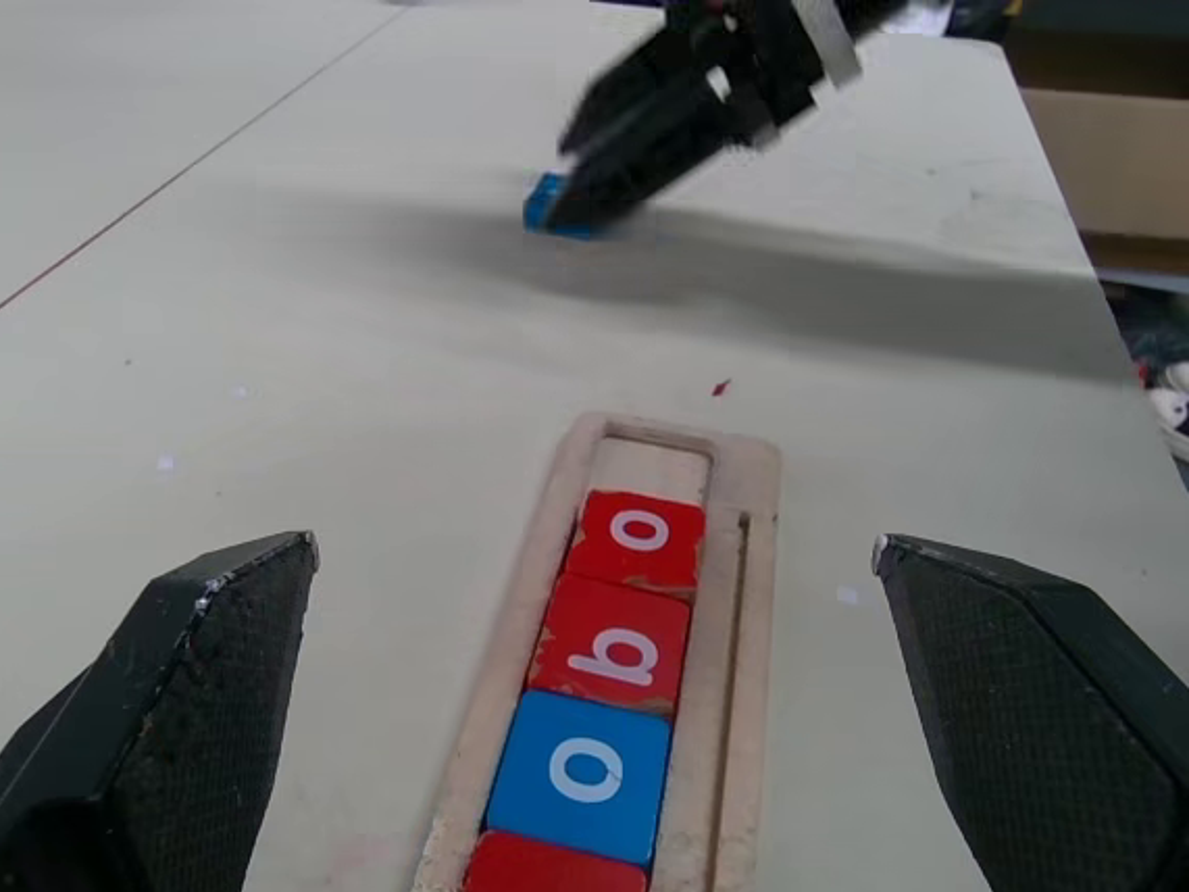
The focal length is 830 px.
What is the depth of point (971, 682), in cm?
8.3
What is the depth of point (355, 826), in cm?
15.9
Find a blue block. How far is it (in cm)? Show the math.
Location: (579, 780)
Endpoints: (503, 755), (660, 794)
Span in pixels = √((660 − 503)² + (794 − 755)²) = 162 px
Physical span ≈ 3.1 cm
Distance = focal length × physical span / span in pixels = 830 × 3.1 / 162 = 15.9 cm
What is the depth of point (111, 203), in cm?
34.3
